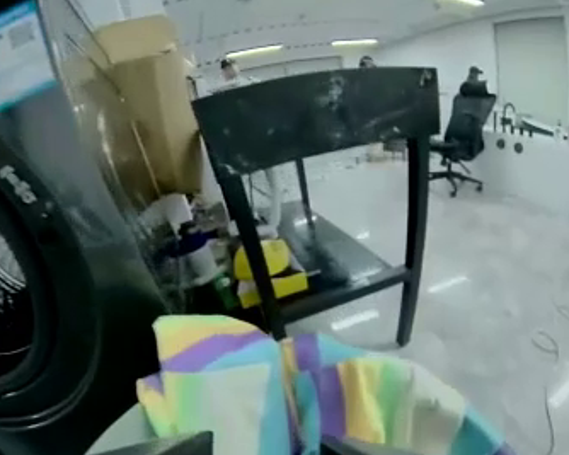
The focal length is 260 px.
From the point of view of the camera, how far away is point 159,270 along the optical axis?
363 mm

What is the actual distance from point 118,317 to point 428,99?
69.3 centimetres

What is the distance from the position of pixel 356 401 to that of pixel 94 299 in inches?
12.20

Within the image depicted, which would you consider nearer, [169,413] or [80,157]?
[169,413]

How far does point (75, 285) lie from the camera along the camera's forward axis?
24.6 centimetres

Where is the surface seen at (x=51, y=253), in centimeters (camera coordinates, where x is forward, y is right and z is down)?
(23.0, -26.1, 1.1)

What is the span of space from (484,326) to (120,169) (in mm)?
1280

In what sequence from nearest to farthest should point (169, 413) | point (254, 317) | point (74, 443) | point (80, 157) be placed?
point (169, 413) < point (80, 157) < point (74, 443) < point (254, 317)

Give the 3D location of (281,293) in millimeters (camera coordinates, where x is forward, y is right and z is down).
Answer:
(688, -6, 180)

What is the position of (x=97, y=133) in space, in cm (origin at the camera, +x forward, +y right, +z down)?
(27.6, -21.9, -12.7)

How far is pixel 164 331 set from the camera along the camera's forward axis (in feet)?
0.620

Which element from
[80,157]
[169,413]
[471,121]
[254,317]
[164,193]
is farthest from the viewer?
[471,121]

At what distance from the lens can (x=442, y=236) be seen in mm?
1649

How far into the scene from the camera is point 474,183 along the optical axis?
2.449 metres

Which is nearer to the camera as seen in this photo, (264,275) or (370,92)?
(370,92)

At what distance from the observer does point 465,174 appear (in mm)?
2513

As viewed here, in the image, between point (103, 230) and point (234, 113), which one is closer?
point (103, 230)

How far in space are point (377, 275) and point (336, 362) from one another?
0.583m

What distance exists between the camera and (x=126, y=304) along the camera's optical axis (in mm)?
279

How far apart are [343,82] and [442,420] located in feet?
1.708

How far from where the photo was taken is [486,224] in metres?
1.728

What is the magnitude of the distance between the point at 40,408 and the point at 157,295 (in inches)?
12.38

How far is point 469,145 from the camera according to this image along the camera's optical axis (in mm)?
2275
